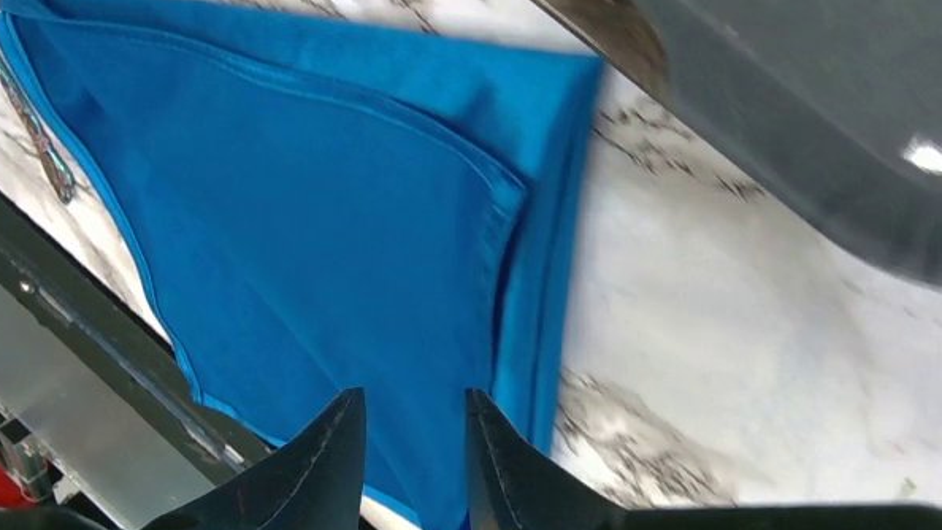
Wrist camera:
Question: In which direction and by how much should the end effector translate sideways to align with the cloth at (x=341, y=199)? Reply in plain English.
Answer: Taken left-right from the claw, the cloth is located 1.0 inches left.

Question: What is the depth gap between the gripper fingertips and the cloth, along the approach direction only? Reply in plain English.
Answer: The along-axis distance from the fingertips to the cloth works out to 3.4 inches.

